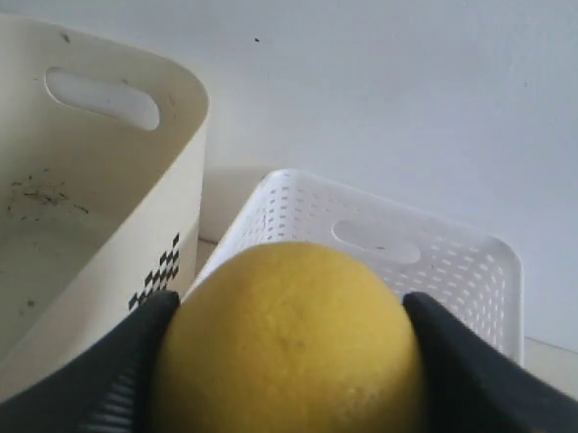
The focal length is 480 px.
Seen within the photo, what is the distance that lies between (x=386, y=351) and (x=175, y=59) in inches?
8.50

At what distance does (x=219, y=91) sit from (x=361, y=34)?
0.281ft

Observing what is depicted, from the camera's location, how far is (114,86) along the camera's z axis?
276mm

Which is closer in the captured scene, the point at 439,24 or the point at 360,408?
the point at 360,408

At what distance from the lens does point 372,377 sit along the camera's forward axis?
8.4 centimetres

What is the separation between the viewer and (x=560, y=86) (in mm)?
209

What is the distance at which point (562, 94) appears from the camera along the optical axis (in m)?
0.211

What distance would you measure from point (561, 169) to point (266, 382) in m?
0.213

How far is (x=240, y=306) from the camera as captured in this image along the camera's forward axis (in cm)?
8.8

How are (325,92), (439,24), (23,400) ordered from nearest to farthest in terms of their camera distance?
(23,400) → (439,24) → (325,92)

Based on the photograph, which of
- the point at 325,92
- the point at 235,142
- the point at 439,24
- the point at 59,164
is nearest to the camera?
the point at 439,24

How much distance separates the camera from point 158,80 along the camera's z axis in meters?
0.260

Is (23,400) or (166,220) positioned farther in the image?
(166,220)

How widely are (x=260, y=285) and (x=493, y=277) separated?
0.207m

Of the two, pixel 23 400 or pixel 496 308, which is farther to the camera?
pixel 496 308

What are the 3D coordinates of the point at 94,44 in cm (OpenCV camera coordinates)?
(-10.6, -9.4, 26.0)

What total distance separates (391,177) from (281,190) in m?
0.064

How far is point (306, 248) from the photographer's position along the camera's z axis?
10.5cm

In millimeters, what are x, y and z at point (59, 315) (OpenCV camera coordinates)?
(-70, 30, 149)

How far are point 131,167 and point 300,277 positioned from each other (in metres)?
0.244

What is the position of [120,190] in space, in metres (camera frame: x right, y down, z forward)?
(-0.115, -0.018, 0.328)

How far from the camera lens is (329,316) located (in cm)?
8.8

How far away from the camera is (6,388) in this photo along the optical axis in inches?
5.34
